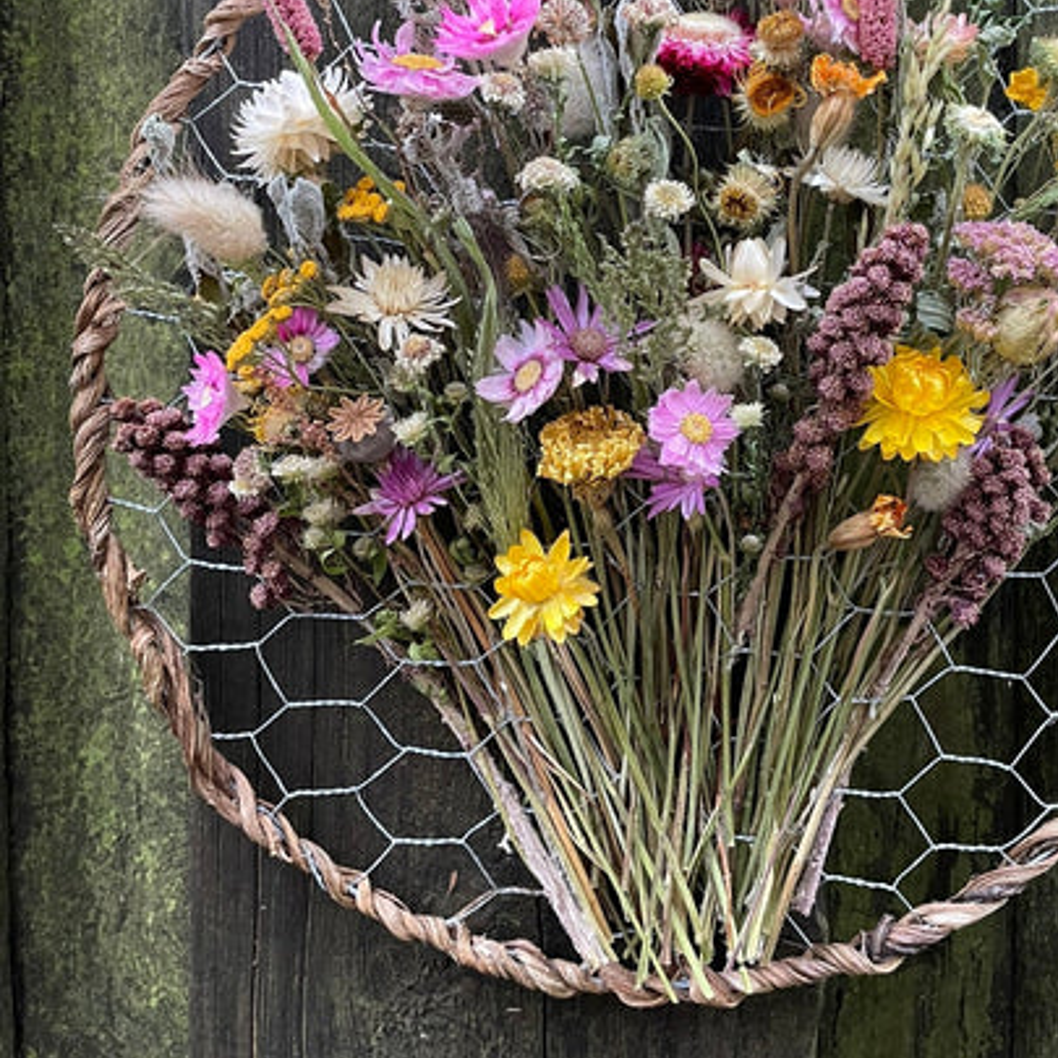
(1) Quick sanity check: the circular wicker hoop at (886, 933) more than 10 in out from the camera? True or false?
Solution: True
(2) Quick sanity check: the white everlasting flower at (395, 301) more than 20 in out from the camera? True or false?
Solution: True
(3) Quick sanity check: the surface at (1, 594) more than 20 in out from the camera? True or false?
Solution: True
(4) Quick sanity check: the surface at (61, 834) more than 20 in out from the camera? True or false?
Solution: True
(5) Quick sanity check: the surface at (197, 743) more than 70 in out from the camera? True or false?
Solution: False
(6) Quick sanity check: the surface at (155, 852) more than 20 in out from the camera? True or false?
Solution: True
